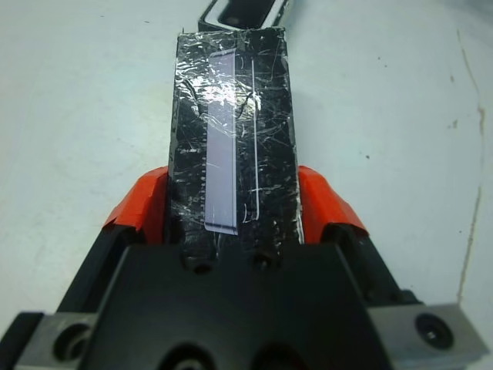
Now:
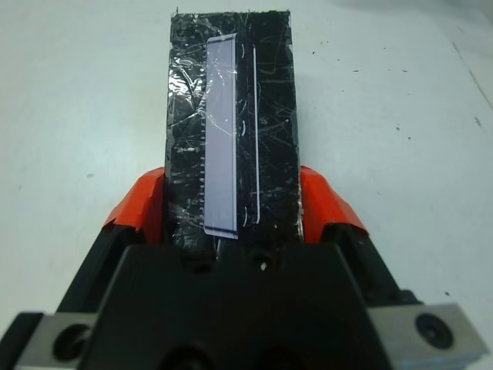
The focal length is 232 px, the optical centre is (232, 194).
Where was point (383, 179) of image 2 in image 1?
[355, 80]
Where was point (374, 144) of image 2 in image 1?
[359, 61]
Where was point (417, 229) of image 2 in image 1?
[368, 116]
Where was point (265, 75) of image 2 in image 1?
moved
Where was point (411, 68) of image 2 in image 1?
[416, 33]
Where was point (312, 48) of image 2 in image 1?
out of view
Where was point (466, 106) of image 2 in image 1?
[454, 70]
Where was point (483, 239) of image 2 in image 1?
[425, 144]
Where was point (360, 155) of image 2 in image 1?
[344, 62]
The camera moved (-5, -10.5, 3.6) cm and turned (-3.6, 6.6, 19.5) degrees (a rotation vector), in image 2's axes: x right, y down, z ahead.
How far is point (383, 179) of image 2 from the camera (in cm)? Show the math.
Match in image 1: (355, 80)
Lens distortion: small
Corrected for the turn = (355, 80) rotated by (3.6, -6.6, -19.5) degrees = (281, 37)
Parallax in y = 37 − 179 = -142 px
Pixels from centre = 37 − 194 = -157 px
Depth = (focal length × move down − pixels from centre × move ahead) ÷ parallax = (232 × (-10.5) − (-157) × 3.6) ÷ (-142) = (-2436 − (-565.2)) ÷ (-142) = -1870.8 ÷ (-142) = 13.2 cm
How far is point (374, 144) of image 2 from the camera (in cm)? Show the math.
Match in image 1: (359, 61)
Lens distortion: small
Corrected for the turn = (359, 61) rotated by (3.6, -6.6, -19.5) degrees = (278, 17)
Parallax in y = 17 − 144 = -127 px
Pixels from centre = 17 − 194 = -177 px
Depth = (focal length × move down − pixels from centre × move ahead) ÷ parallax = (232 × (-10.5) − (-177) × 3.6) ÷ (-127) = (-2436 − (-637.2)) ÷ (-127) = -1798.8 ÷ (-127) = 14.2 cm
